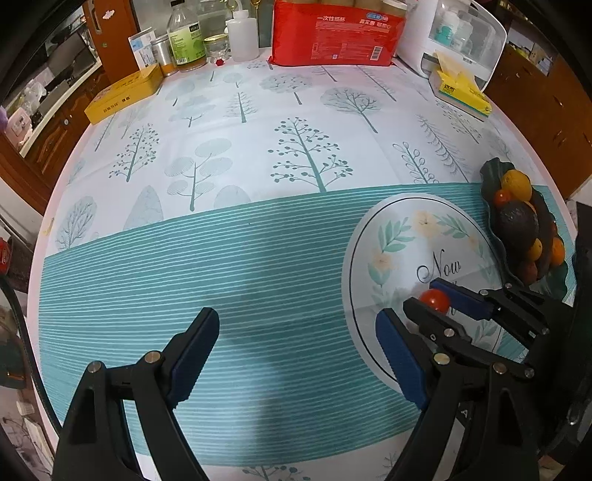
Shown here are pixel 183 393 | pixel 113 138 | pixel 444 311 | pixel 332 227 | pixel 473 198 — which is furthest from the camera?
pixel 113 138

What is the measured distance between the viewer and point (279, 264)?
0.182 metres

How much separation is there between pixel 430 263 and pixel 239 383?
192mm

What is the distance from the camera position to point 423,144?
9.84 inches

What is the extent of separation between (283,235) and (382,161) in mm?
146

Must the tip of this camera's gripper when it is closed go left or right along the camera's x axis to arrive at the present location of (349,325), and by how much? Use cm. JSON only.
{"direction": "right", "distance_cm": 4.2}

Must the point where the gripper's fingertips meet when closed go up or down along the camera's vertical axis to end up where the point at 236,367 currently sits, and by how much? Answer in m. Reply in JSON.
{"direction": "down", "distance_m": 0.052}

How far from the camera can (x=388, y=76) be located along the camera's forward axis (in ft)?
1.111

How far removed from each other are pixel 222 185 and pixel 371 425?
0.254 m

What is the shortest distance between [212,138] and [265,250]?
167 millimetres

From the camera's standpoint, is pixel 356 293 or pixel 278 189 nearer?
pixel 356 293

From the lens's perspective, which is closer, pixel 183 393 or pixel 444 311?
pixel 183 393

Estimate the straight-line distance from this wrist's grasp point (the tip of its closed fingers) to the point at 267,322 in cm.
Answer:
4.4

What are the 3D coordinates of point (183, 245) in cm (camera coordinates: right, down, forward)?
(-10.0, -0.5, 18.8)

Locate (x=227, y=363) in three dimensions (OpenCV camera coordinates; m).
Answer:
(-0.051, 0.084, 0.151)

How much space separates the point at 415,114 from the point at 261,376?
405 millimetres

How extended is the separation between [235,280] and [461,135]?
409 mm

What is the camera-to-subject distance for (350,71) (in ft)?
1.095

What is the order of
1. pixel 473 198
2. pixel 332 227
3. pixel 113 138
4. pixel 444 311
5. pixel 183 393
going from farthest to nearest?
1. pixel 113 138
2. pixel 473 198
3. pixel 332 227
4. pixel 444 311
5. pixel 183 393

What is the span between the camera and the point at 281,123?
0.827 feet

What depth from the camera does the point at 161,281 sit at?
0.174m

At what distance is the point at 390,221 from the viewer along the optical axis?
0.200m

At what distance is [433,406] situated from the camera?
47 mm

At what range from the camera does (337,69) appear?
33.4cm

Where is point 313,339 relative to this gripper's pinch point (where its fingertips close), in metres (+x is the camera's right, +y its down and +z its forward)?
(0.015, 0.031, 0.030)

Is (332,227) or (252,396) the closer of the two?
(252,396)

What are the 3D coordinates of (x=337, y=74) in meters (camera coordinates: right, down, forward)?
(0.079, -0.326, 0.322)
